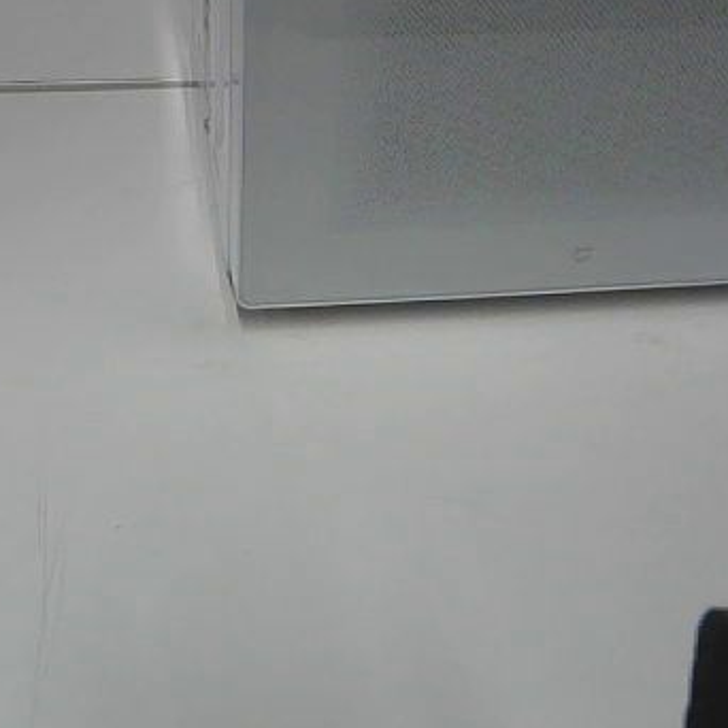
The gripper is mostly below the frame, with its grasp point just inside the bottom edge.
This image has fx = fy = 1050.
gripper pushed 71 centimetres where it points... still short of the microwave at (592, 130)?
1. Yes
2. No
2
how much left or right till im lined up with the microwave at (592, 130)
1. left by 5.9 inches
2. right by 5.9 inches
2
